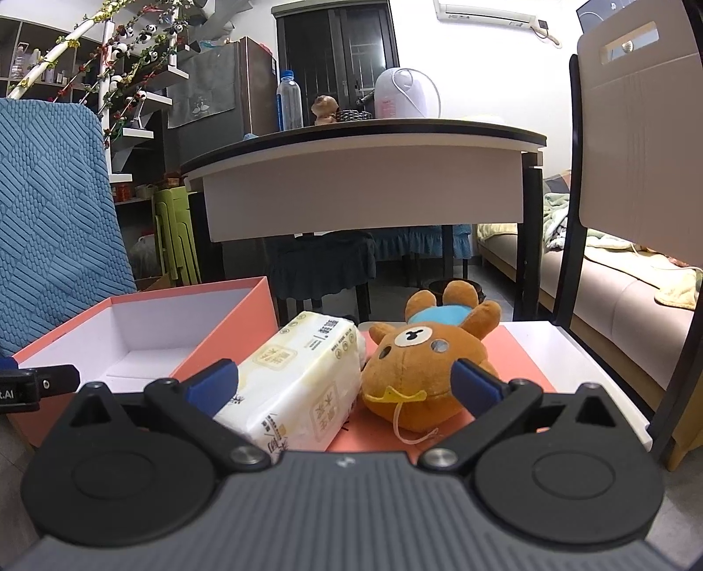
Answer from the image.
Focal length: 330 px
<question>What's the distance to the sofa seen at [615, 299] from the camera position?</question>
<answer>70.0 cm.</answer>
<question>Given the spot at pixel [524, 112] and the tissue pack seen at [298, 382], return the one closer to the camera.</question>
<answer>The tissue pack seen at [298, 382].</answer>
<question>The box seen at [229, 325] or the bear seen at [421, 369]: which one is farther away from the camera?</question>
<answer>The box.</answer>
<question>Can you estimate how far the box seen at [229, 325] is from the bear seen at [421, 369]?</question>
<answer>20.1 cm.</answer>
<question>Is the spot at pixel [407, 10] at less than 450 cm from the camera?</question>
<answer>Yes.</answer>
